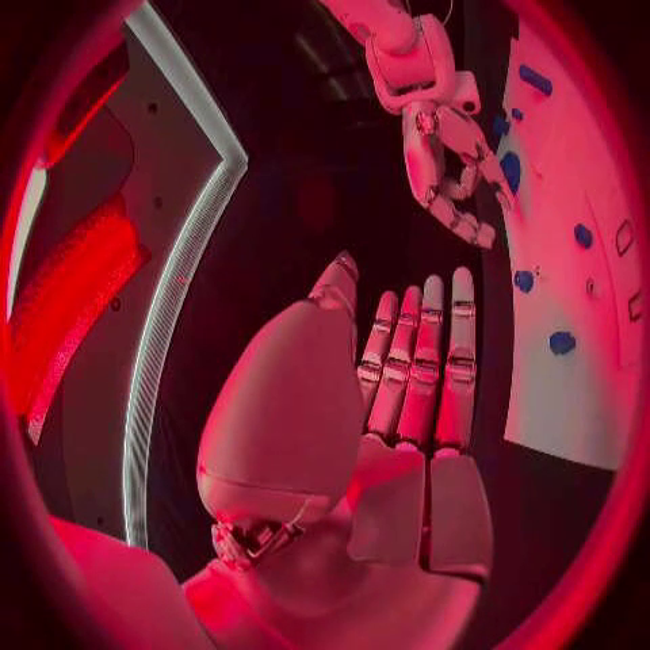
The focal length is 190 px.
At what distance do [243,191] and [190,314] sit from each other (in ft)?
2.867

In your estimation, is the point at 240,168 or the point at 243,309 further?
the point at 240,168

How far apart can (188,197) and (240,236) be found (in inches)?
22.61

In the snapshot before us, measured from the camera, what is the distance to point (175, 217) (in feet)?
3.257

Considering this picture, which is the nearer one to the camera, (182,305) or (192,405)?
(192,405)

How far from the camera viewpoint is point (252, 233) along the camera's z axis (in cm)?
104.7

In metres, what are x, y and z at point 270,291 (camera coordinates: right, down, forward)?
(-0.282, -0.132, 0.875)

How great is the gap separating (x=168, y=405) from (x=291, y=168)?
163.3 centimetres

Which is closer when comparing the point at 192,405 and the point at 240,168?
the point at 192,405

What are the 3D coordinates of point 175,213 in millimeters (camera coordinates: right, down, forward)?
(-1128, -665, 984)

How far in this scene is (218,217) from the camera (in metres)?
1.258

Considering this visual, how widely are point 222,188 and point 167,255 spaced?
620 millimetres

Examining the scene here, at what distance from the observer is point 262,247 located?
98.0 cm

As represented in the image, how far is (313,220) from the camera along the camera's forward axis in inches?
35.36

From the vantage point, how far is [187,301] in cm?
114.8

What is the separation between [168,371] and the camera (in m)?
1.065

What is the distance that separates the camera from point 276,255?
0.923 meters

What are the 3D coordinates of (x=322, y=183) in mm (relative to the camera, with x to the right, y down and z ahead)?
(-25, -660, 949)

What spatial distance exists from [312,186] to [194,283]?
102.4 centimetres

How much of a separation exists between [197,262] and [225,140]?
0.862 m

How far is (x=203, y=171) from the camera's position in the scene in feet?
3.474
